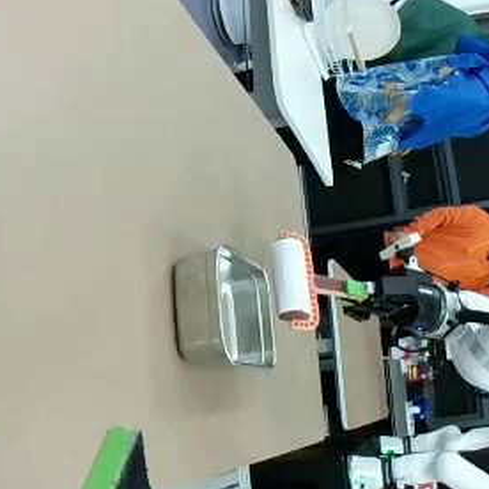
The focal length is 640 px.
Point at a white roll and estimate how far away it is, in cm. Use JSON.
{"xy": [289, 261], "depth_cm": 84.2}
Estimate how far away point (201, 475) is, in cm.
64.1
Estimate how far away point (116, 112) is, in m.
0.58
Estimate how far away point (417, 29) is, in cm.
272.0
